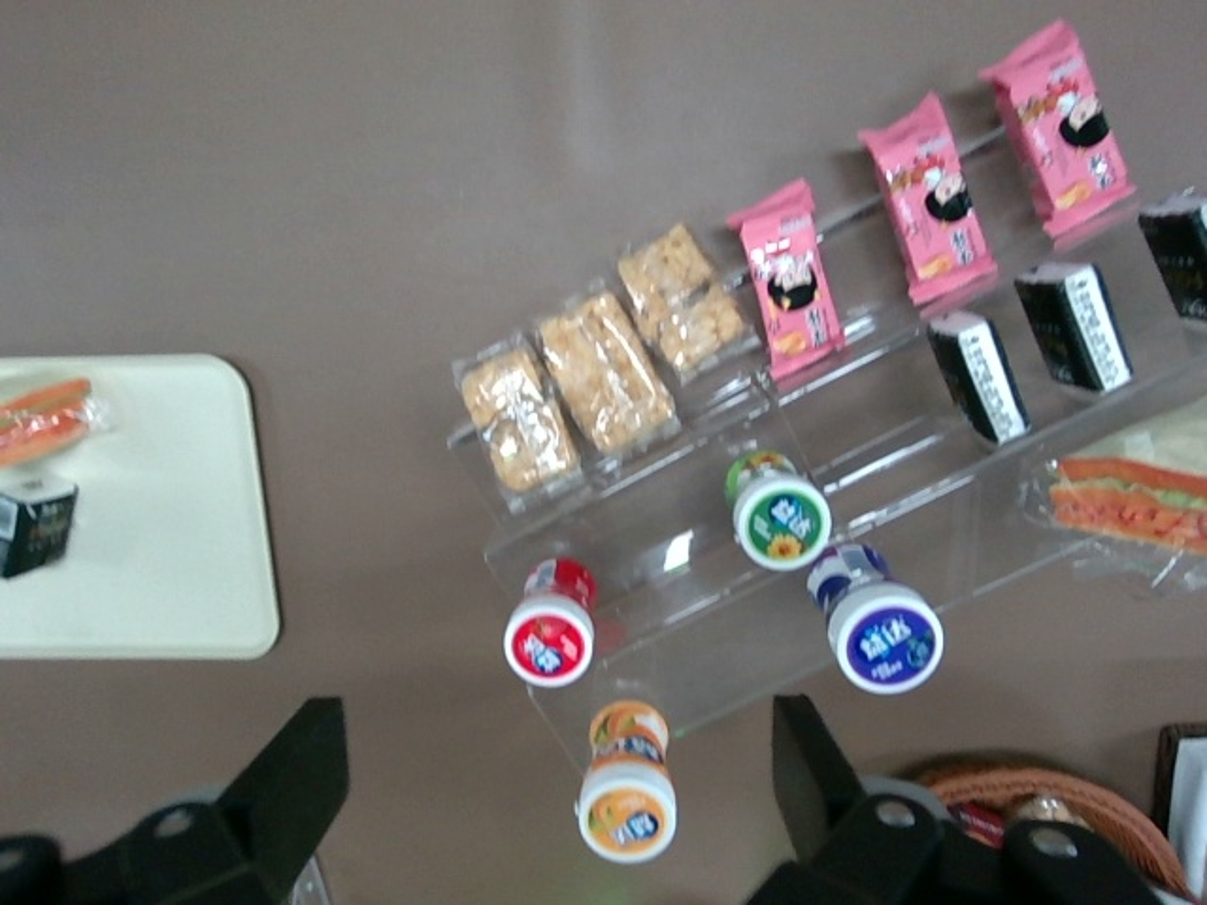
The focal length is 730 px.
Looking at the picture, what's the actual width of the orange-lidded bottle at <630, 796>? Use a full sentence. The width of the orange-lidded bottle at <630, 796> is 48 millimeters.
